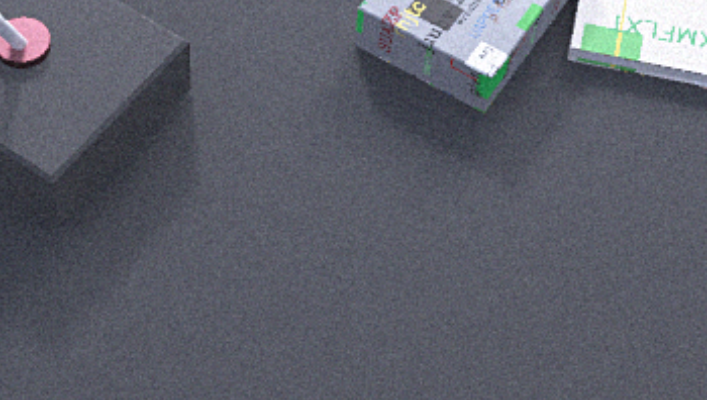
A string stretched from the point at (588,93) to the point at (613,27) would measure 3.5 cm.
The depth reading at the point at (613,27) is 76.2 cm.
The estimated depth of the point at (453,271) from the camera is 69.6 cm.
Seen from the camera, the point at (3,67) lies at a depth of 69.5 cm.
